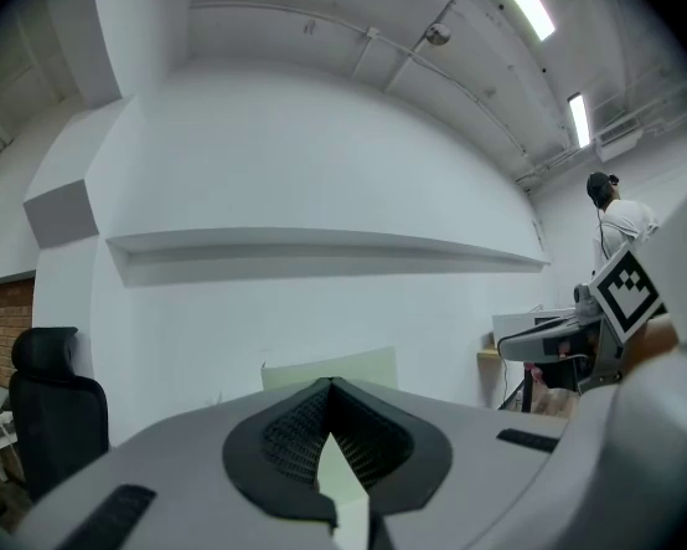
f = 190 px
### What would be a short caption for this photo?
Gripper facing a white wall

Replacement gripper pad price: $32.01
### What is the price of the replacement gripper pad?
The replacement gripper pad costs $32.01.

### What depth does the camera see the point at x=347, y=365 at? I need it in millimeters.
Somewhere near 289 mm.

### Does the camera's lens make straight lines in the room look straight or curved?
The wide-angle lens makes many straight lines look curved.

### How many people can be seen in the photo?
One person

